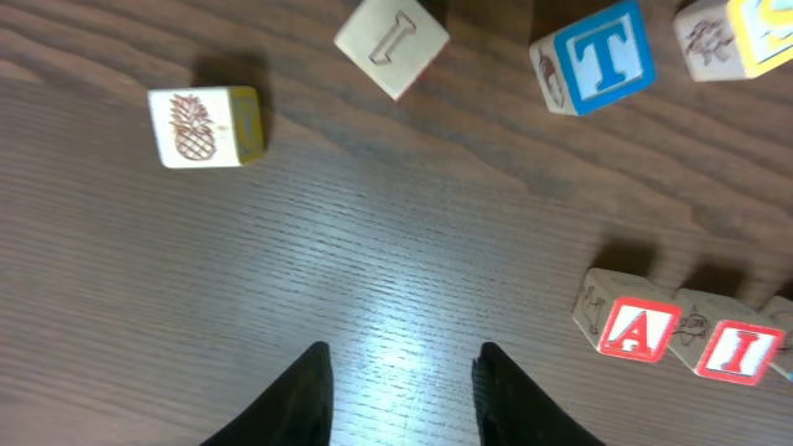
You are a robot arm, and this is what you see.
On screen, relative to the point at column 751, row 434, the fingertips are higher.
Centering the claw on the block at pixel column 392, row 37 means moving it 0.002 metres to the left and 0.069 metres up.
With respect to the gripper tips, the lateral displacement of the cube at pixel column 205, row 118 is 0.072 metres to the left.
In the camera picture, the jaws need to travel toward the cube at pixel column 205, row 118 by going up.
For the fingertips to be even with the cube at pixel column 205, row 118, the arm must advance 0.081 metres.
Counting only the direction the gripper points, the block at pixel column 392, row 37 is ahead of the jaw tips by 0.084 metres.
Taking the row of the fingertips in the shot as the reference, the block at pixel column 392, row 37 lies above it.
